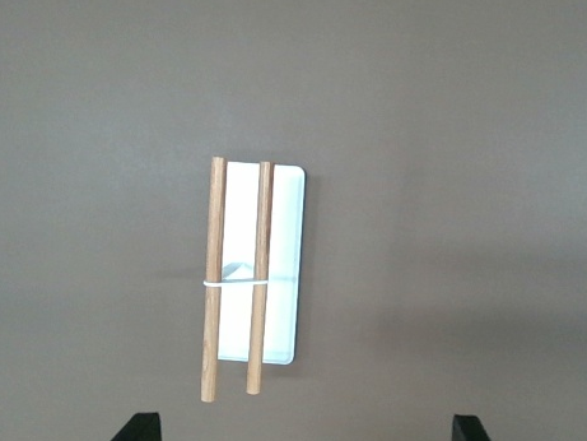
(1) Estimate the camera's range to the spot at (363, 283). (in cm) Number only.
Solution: 59.6
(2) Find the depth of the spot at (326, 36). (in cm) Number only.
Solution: 59.1
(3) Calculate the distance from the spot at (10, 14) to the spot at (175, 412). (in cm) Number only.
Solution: 51.8
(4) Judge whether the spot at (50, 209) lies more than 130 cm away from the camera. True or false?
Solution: False
